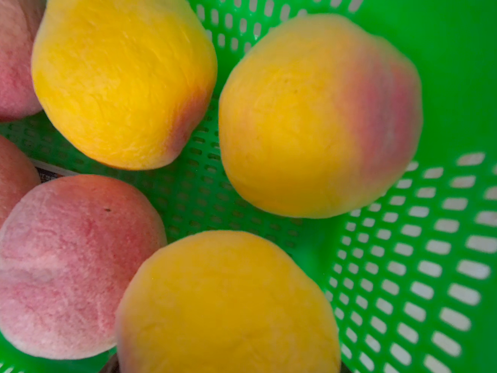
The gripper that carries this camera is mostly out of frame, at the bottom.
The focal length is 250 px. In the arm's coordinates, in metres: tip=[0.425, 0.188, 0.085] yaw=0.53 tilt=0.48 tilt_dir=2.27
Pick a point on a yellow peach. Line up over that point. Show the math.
Yellow peach: at (227, 334)
Going straight down, the gripper lands at: (220, 364)
Error right in the image ≈ 0.004 m
Error up in the image ≈ 0.022 m
Image right, in the arm's axes = (cos(yaw), sin(yaw)) = (cos(0.53), sin(0.53)) = (0.863, 0.506)
Image up, in the arm's axes = (-sin(yaw), cos(yaw)) = (-0.506, 0.863)
Move = error right * image right + error up * image up = 0.004 * (0.863, 0.506) + 0.022 * (-0.506, 0.863) = (-0.008, 0.021) m
Target = tip + move = (0.425, 0.188) + (-0.008, 0.021) = (0.417, 0.209) m
Distance to move = sqrt((-0.008)^2 + 0.021^2) = 0.022 m
Lined up already (within 0.02 m)? 0.022 >= 0.02, so no
